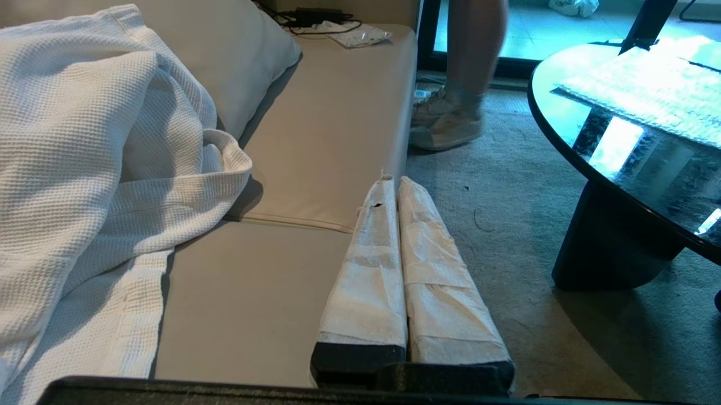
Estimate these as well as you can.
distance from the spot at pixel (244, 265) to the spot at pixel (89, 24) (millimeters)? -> 328 millimeters or so.
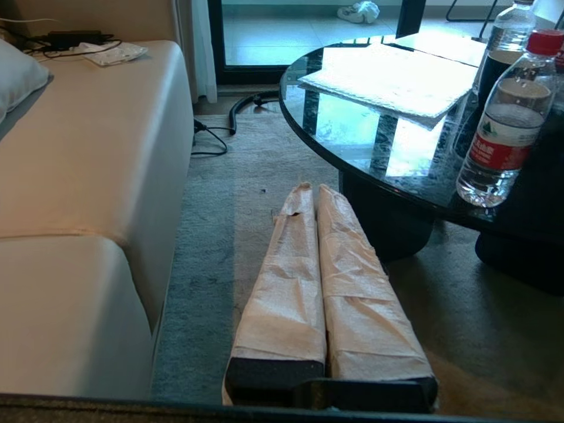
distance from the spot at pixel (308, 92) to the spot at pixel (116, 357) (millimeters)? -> 601 millimeters or so.
